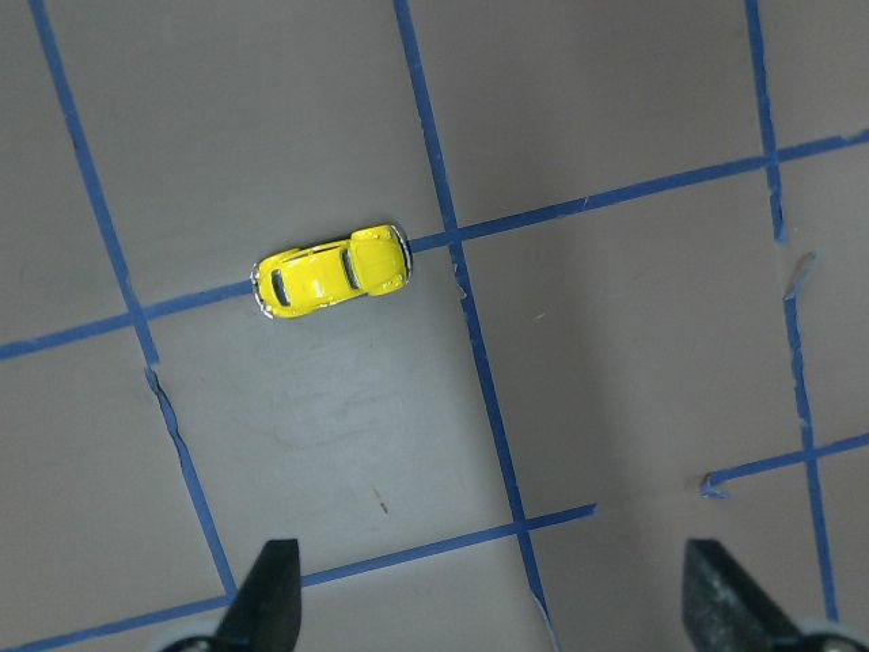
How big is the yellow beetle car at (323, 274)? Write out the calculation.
Actual size ≈ 11.5 cm
Edges: (254, 293), (408, 252)
Size in the image = sqrt((408 - 254)^2 + (293 - 252)^2) = 159 px
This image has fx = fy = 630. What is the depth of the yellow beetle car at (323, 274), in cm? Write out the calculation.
Depth = focal length * actual size / size in the image = 630 * 11.5 / 159 = 45.6 cm
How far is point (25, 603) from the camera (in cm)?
50.7
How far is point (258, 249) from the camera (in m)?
0.463
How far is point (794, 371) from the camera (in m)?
0.497
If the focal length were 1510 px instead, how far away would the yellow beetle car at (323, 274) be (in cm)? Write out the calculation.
Depth = focal length * actual size / size in the image = 1510 * 11.5 / 159 = 109.2 cm
